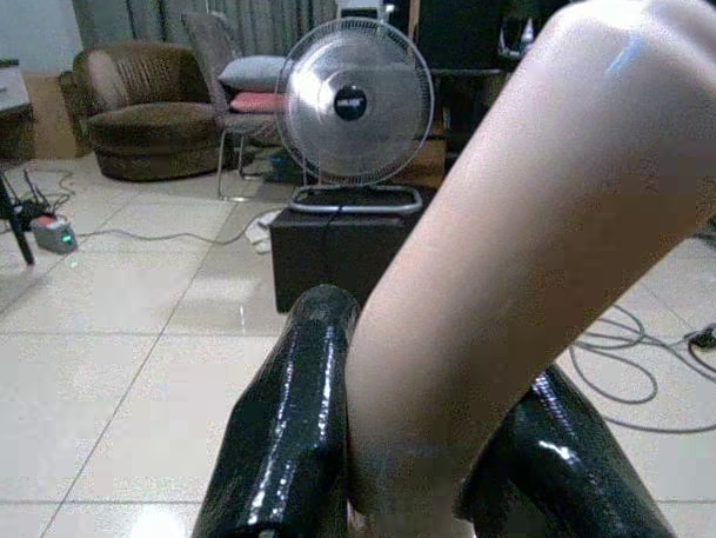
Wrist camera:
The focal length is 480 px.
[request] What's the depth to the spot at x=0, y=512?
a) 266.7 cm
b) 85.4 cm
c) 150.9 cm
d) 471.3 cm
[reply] b
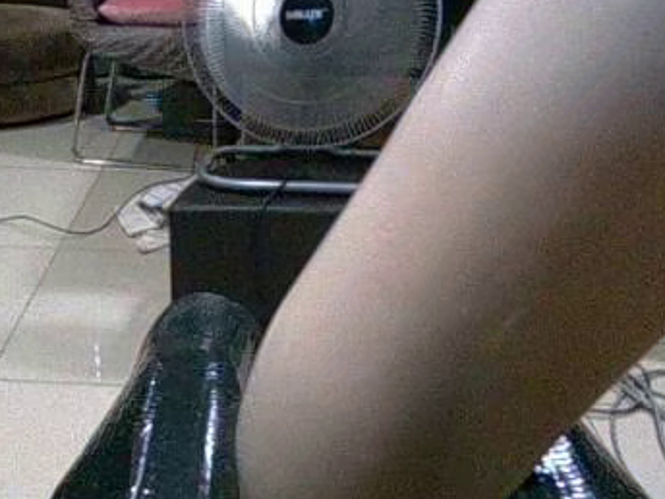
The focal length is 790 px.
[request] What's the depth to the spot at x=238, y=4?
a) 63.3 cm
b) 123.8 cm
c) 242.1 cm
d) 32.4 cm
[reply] b
